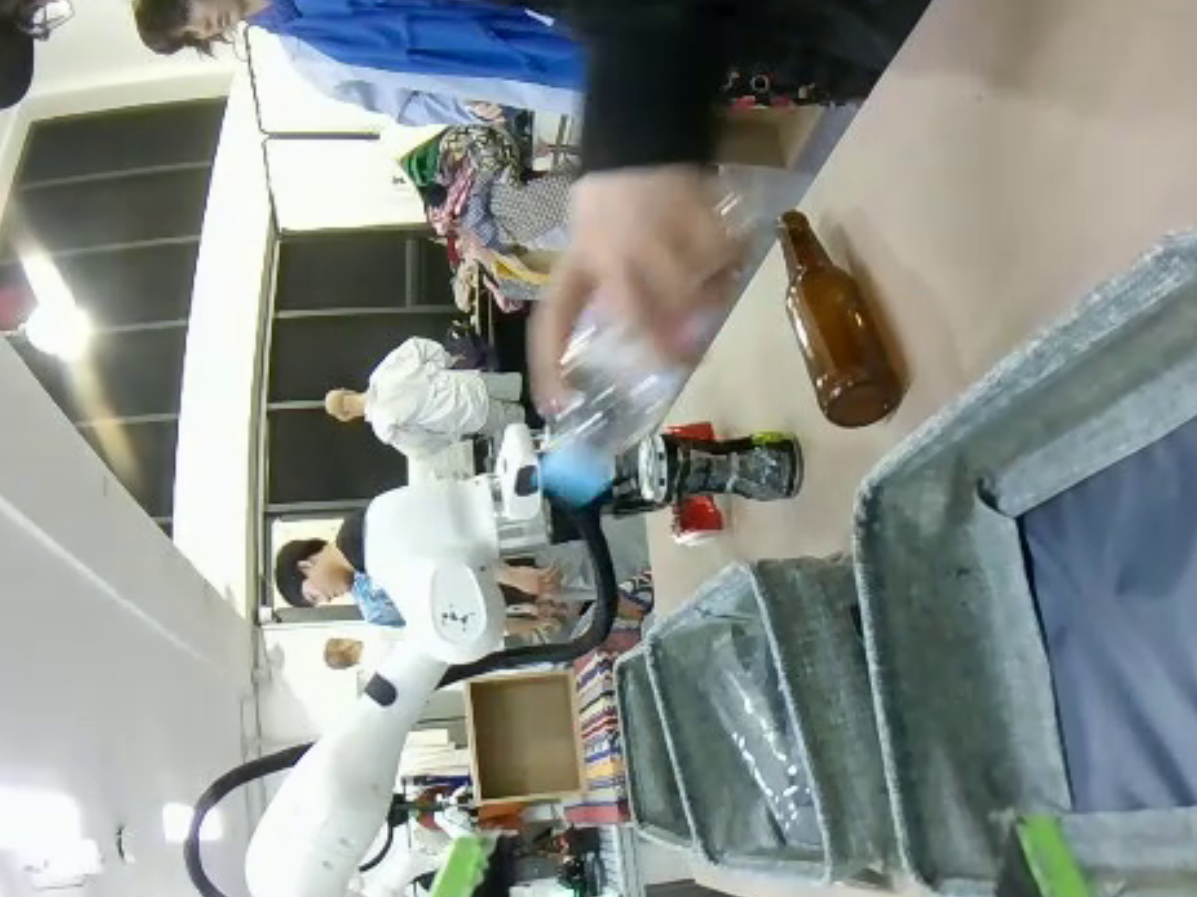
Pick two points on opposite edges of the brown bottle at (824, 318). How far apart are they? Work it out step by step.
Physical span ~ 5.3 cm
Endpoints: (794, 332), (865, 302)
Span in the image = sqrt((865 - 794)**2 + (332 - 302)**2) = 77 px
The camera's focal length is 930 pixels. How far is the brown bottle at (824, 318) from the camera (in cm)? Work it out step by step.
Distance = focal length * physical span / span in the image = 930 * 5.3 / 77 = 64.0 cm
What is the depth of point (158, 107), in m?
4.327
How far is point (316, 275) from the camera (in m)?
5.148
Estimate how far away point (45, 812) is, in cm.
232.9
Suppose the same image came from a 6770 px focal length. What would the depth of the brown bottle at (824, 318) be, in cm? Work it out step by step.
Distance = focal length * physical span / span in the image = 6770 * 5.3 / 77 = 466.0 cm
